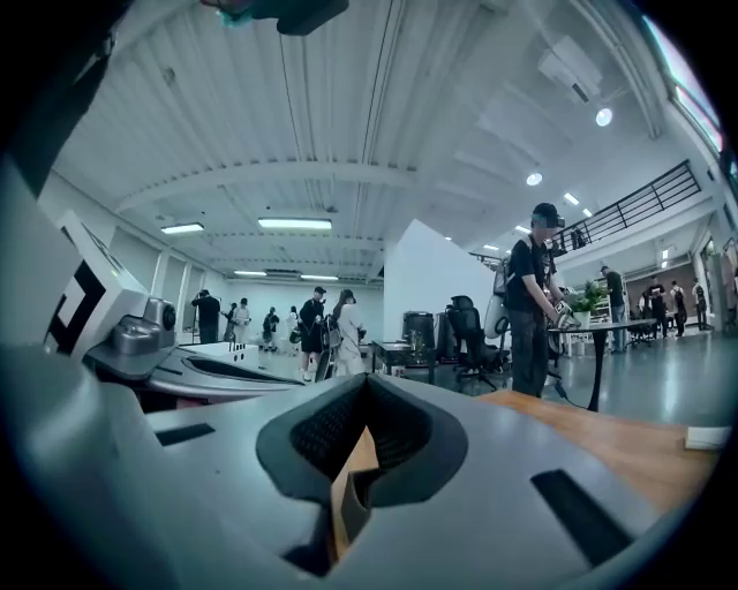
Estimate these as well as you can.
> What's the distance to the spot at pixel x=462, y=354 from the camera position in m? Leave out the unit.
1.80
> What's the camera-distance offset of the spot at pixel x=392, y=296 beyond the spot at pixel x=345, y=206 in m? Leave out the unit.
0.75
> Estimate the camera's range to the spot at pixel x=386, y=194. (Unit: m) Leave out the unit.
2.28
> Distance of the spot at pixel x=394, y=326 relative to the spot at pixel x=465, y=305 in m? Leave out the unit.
1.63
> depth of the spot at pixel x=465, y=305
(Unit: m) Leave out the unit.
1.79
